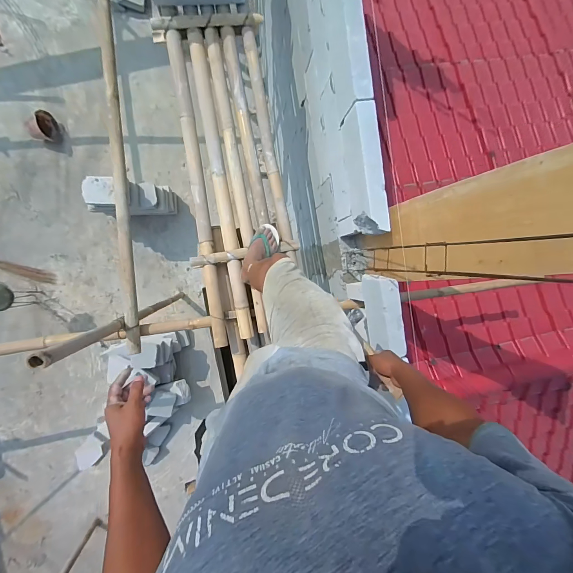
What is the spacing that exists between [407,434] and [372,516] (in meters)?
0.09

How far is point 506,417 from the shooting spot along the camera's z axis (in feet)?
6.69

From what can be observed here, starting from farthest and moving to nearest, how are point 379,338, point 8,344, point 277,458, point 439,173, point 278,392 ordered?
point 439,173
point 8,344
point 379,338
point 278,392
point 277,458

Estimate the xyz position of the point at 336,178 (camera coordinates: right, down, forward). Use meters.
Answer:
(0.230, -0.496, 1.427)

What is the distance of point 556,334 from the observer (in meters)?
2.07

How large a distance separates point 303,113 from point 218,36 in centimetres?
63.3

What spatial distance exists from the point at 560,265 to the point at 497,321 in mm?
1505

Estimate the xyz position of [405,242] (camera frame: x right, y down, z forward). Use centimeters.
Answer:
(43.8, -16.3, 115.3)

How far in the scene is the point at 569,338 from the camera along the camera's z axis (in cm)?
205.8

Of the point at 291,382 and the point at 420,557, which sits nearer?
the point at 420,557

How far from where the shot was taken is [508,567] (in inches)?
6.83

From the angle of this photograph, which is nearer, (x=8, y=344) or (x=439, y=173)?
(x=8, y=344)

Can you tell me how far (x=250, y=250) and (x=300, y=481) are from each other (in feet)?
3.52

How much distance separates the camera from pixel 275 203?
53.41 inches

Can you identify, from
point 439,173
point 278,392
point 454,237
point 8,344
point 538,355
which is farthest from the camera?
point 439,173

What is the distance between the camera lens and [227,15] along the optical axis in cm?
125.5

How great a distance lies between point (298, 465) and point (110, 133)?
4.946 feet

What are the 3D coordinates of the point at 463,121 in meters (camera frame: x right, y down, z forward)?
(1.332, -1.240, 2.348)

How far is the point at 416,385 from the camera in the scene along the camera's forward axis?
1.846 feet

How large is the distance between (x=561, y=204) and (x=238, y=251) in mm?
1020

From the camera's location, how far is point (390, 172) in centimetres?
226.3

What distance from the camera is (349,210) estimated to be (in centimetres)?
135.4

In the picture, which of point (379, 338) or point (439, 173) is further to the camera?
point (439, 173)
